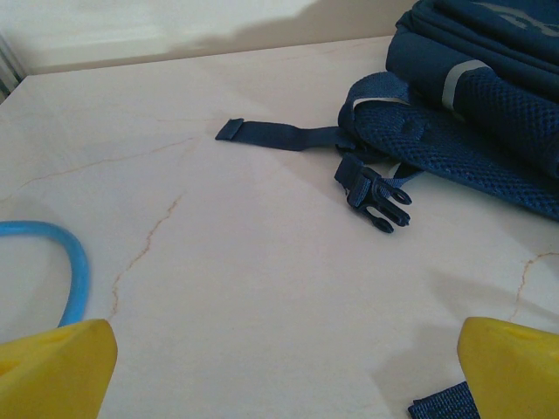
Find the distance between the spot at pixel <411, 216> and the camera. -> It's roughly 20.2 centimetres from the lens.
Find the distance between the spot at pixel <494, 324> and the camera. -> It's roughly 8.3 centimetres from the lens.
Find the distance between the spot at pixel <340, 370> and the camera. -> It's roughly 14.9 centimetres from the lens.
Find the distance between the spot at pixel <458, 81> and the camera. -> It's roughly 21.0 centimetres from the lens.
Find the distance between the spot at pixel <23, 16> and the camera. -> It's roughly 37.3 centimetres from the lens.
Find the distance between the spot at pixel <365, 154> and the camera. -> It's roughly 22.5 centimetres from the lens.
